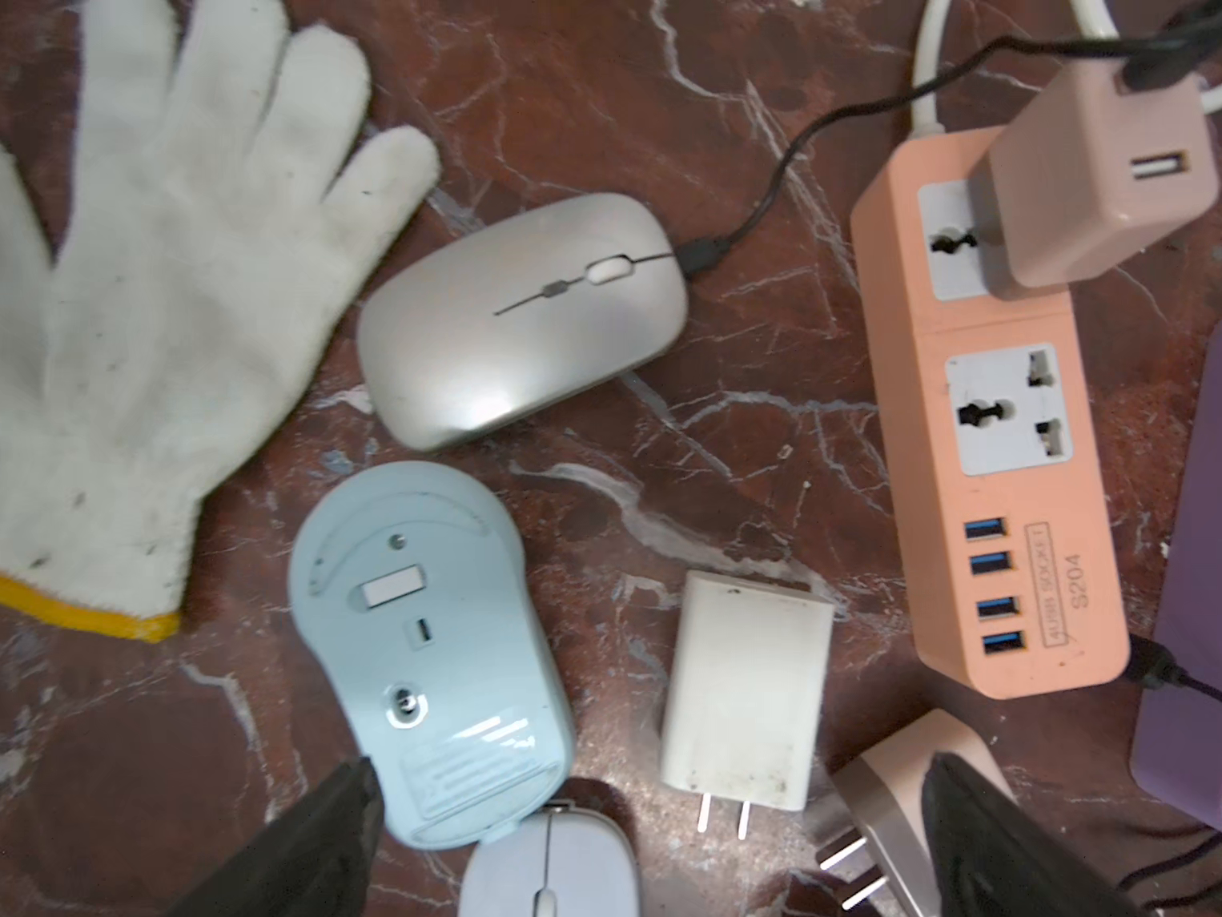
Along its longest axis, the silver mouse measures 107 mm.
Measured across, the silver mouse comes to 55 mm.
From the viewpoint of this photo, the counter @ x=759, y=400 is 191 mm away.
